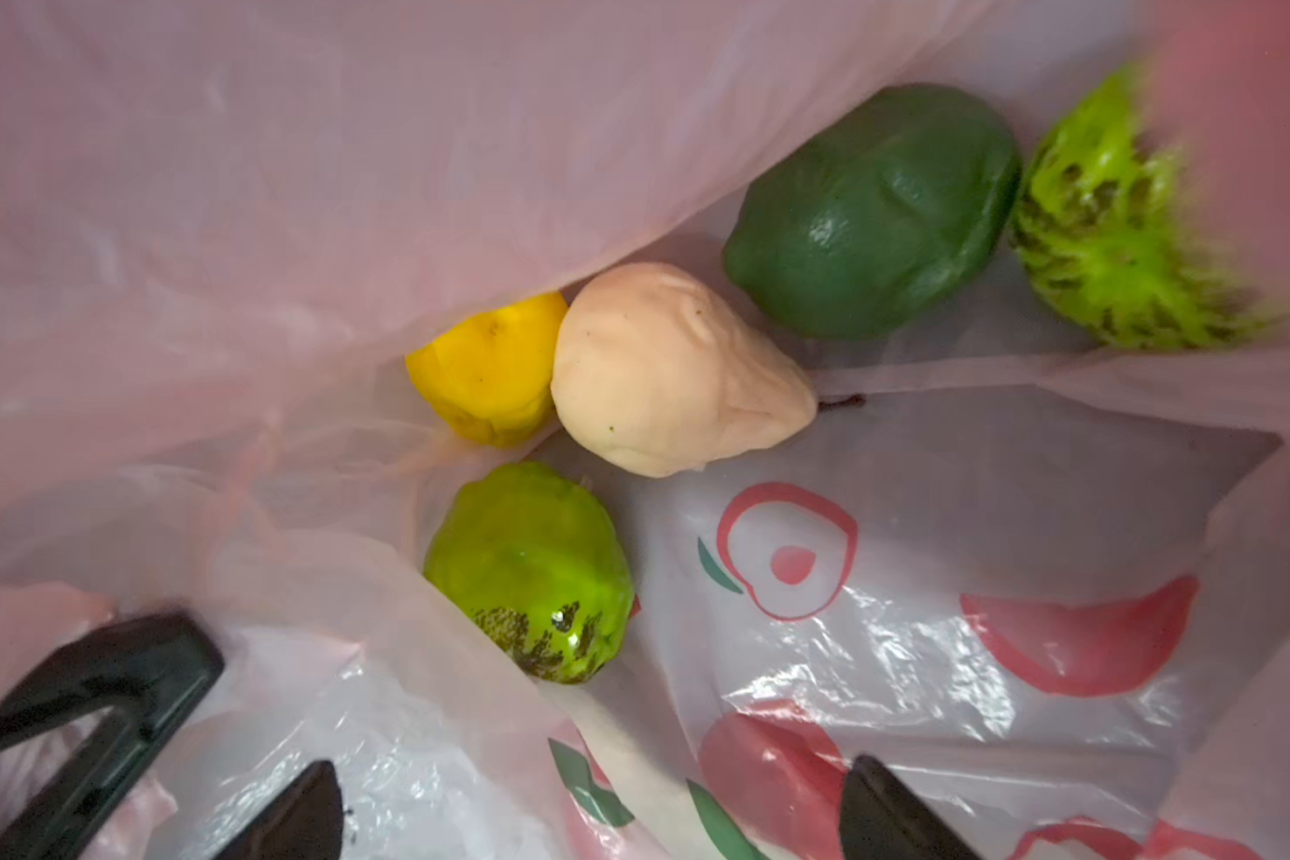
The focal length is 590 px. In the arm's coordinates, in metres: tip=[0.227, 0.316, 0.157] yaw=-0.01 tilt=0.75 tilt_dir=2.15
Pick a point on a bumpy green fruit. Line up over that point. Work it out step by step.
Bumpy green fruit: pixel (526, 558)
Going straight down, the gripper lands at: (752, 651)
Error right in the picture ≈ -0.056 m
Error up in the picture ≈ 0.033 m
Picture right, in the arm's axes = (cos(yaw), sin(yaw)) = (cos(-0.01), sin(-0.01)) = (1.000, -0.010)
Picture up, in the arm's axes = (-sin(yaw), cos(yaw)) = (0.010, 1.000)
Move = error right × picture right + error up × picture up = -0.056 × (1.000, -0.010) + 0.033 × (0.010, 1.000) = (-0.056, 0.034) m
New position = tip + move = (0.227, 0.316) + (-0.056, 0.034) = (0.171, 0.350) m
Distance to move = √((-0.056)² + 0.034²) = 0.066 m
Already lined up (within 0.02 m)? 0.066 ≥ 0.02, so no
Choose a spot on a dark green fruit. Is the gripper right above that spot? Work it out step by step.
Dark green fruit: pixel (870, 223)
Going straight down, the gripper lands at: (752, 651)
Error right in the picture ≈ 0.049 m
Error up in the picture ≈ 0.117 m
Picture right, in the arm's axes = (cos(yaw), sin(yaw)) = (cos(-0.01), sin(-0.01)) = (1.000, -0.010)
Picture up, in the arm's axes = (-sin(yaw), cos(yaw)) = (0.010, 1.000)
Move = error right × picture right + error up × picture up = 0.049 × (1.000, -0.010) + 0.117 × (0.010, 1.000) = (0.050, 0.117) m
New position = tip + move = (0.227, 0.316) + (0.050, 0.117) = (0.277, 0.433) m
Distance to move = √(0.050² + 0.117²) = 0.127 m
Lined up (within 0.02 m)? 0.127 ≥ 0.02, so no
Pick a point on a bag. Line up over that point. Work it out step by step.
Bag: pixel (1063, 580)
Going straight down, the gripper lands at: (752, 651)
Error right in the picture ≈ 0.096 m
Error up in the picture ≈ 0.026 m
Picture right, in the arm's axes = (cos(yaw), sin(yaw)) = (cos(-0.01), sin(-0.01)) = (1.000, -0.010)
Picture up, in the arm's axes = (-sin(yaw), cos(yaw)) = (0.010, 1.000)
Move = error right × picture right + error up × picture up = 0.096 × (1.000, -0.010) + 0.026 × (0.010, 1.000) = (0.096, 0.025) m
New position = tip + move = (0.227, 0.316) + (0.096, 0.025) = (0.323, 0.341) m
Distance to move = √(0.096² + 0.025²) = 0.099 m
Already lined up (within 0.02 m)? 0.099 ≥ 0.02, so no
